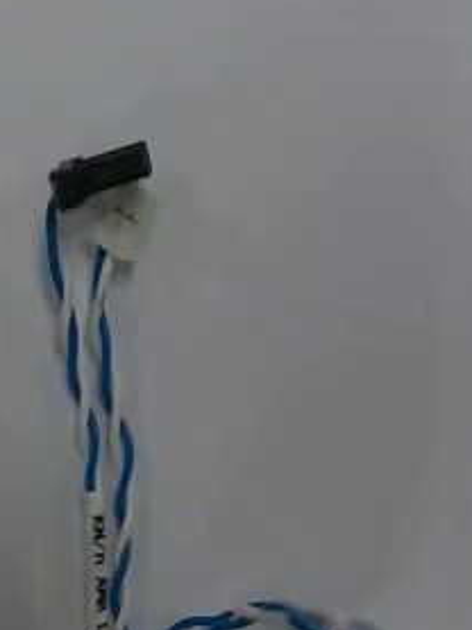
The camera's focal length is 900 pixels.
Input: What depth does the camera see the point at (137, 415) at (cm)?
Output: It's roughly 11.0 centimetres from the lens.
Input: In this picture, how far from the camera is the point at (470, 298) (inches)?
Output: 4.5 inches.
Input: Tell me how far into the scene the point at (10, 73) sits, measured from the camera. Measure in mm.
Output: Approximately 106 millimetres.
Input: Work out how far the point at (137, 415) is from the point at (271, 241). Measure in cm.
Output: Approximately 2.7 centimetres.
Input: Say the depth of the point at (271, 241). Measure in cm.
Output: Roughly 11.0 centimetres from the viewpoint.
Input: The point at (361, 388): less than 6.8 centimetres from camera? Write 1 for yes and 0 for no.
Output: 0
